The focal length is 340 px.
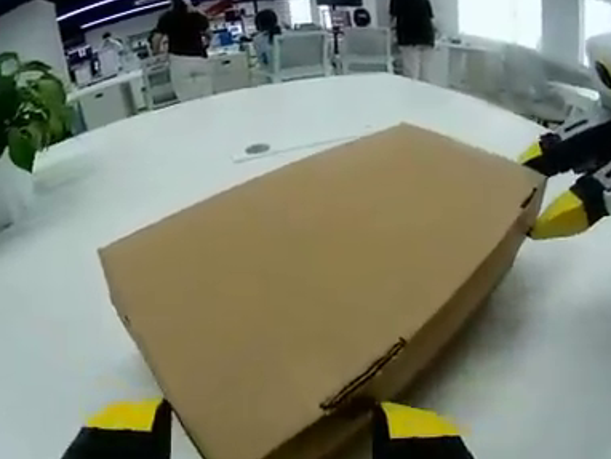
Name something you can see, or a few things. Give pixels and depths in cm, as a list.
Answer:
- closed brown cardboard shoe box [322,272]: 14.4 cm

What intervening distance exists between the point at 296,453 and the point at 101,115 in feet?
10.481

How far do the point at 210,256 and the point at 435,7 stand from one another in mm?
5797

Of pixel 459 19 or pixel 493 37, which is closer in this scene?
pixel 493 37

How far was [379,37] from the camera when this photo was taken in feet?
9.206

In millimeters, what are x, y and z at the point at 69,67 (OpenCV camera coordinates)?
(-3866, -2830, 4166)

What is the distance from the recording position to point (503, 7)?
3287 mm

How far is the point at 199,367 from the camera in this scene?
0.106 meters

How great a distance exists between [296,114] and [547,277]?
581mm

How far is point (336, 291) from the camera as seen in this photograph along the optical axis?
135 mm

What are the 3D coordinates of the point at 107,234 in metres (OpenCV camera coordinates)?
(-0.239, 0.003, 0.360)

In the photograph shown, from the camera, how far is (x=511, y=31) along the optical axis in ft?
10.959

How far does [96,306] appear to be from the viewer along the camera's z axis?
260 mm

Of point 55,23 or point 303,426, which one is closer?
point 303,426

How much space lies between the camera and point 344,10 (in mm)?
3052

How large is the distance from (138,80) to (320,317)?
332.0 centimetres

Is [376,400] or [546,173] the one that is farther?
[546,173]

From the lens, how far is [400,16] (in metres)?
2.720
